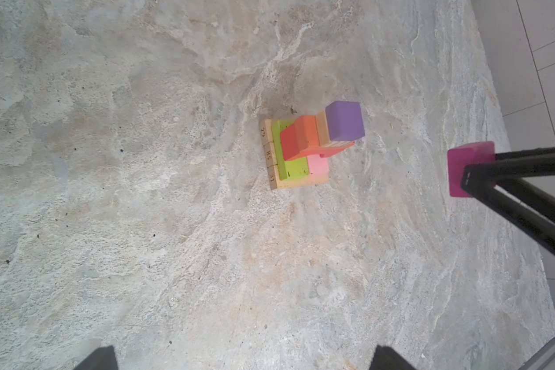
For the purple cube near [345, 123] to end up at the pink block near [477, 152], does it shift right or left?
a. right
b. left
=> a. right
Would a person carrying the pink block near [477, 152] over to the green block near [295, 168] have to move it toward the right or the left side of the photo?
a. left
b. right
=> a. left
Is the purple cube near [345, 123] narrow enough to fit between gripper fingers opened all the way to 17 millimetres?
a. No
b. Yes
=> a. No
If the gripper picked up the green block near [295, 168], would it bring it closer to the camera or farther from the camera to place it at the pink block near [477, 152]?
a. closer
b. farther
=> a. closer
